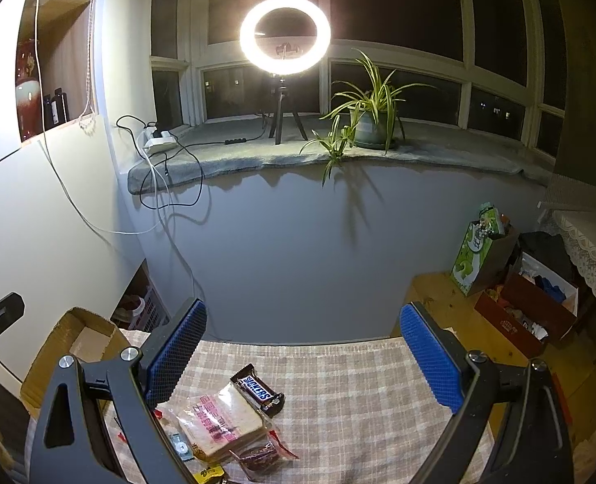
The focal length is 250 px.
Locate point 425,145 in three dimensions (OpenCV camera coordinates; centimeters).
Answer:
(42.6, -32.1, 72.3)

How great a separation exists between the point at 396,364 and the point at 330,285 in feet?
1.66

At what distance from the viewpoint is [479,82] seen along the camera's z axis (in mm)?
1012

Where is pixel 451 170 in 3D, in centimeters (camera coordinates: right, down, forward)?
(44.6, -20.4, 61.7)

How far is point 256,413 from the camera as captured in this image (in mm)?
271

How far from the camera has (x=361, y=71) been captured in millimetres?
1081

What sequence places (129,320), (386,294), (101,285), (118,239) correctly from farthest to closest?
(386,294)
(129,320)
(118,239)
(101,285)

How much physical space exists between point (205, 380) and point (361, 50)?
1.45 m

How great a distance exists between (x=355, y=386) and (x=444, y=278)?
68.6cm

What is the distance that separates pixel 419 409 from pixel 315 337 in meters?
0.77

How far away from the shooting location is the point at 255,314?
3.045 feet

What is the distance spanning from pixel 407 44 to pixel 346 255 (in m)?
1.21

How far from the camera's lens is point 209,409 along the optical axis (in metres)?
0.27

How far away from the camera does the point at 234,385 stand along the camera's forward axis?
0.993 ft

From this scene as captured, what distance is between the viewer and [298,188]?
655 millimetres

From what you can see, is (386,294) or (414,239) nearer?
(414,239)

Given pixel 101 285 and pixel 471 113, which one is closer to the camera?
pixel 101 285

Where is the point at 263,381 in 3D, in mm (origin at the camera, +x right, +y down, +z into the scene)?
(-52, 211, 337)

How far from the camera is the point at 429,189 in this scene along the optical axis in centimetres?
65.4

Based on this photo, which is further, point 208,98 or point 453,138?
point 208,98

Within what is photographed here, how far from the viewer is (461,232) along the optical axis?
73.4cm

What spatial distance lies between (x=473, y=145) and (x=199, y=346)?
1181mm

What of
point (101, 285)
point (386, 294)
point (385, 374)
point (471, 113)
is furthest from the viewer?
point (471, 113)
